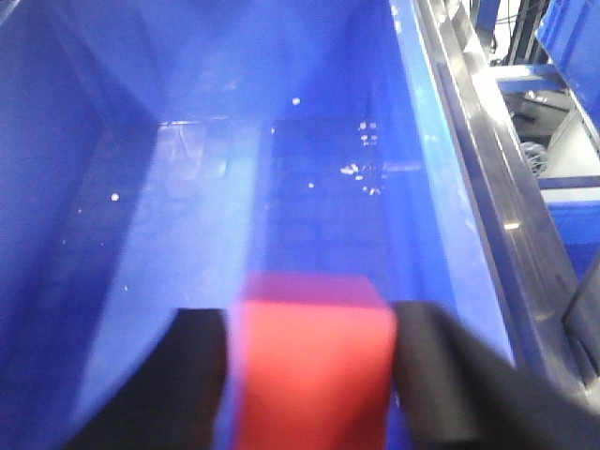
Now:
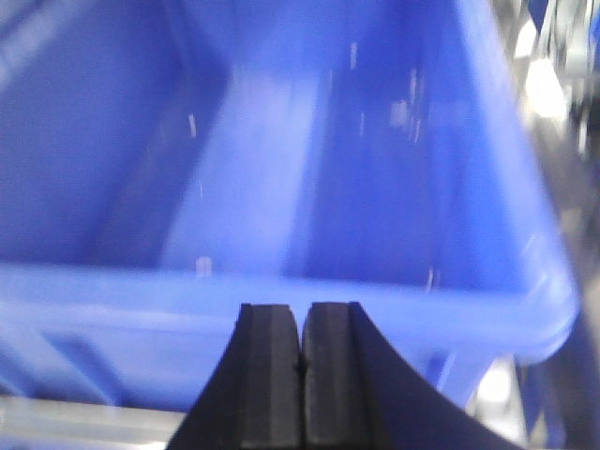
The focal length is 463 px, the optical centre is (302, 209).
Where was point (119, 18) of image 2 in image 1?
[8, 92]
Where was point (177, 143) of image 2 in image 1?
[98, 223]
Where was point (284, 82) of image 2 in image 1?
[221, 132]
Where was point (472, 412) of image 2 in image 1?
out of view
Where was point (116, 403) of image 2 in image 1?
out of view
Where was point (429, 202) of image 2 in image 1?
[390, 287]
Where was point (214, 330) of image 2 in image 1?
out of view
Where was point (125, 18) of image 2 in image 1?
[16, 89]
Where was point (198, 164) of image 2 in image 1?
[124, 250]
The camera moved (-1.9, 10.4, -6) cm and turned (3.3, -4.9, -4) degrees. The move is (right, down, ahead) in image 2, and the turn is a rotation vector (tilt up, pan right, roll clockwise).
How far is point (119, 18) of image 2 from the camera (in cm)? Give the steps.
Same point in image 1: (8, 92)
Lens distortion: small
With the camera's turn undone = (8, 92) rotated by (-3.3, 4.9, 4) degrees = (72, 107)
Parallax in y = 107 - 18 = 89 px
Pixels from centre = 107 - 209 = -102 px
Depth = (focal length × move down - pixels from centre × move ahead) / parallax = (463 × 10.4 - (-102) × (-6)) / 89 = (4815.2 - 612) / 89 = 4203.2 / 89 = 47.2 cm
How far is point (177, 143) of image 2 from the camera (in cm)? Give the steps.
Same point in image 1: (98, 223)
Lens distortion: small
With the camera's turn undone = (98, 223) rotated by (-3.3, 4.9, 4) degrees = (142, 236)
Parallax in y = 236 - 143 = 93 px
Pixels from centre = 236 - 209 = 27 px
Depth = (focal length × move down - pixels from centre × move ahead) / parallax = (463 × 10.4 - 27 × (-6)) / 93 = (4815.2 - (-162)) / 93 = 4977.2 / 93 = 53.5 cm
